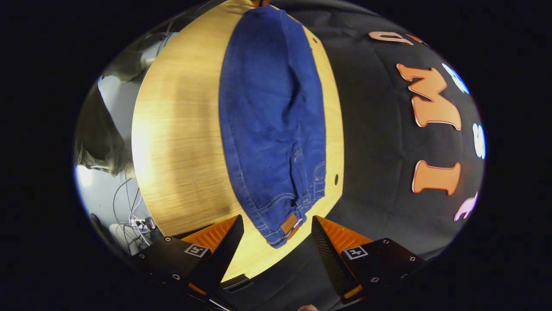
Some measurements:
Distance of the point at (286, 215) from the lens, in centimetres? 23.4
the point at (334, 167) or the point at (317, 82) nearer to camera point at (317, 82)
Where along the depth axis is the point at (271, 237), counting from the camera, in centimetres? 21.1
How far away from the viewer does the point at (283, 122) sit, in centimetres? 24.0
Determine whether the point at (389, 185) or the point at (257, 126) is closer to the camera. point at (257, 126)
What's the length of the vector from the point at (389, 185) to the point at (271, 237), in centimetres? 62.1
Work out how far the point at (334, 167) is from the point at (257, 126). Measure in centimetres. 41.7
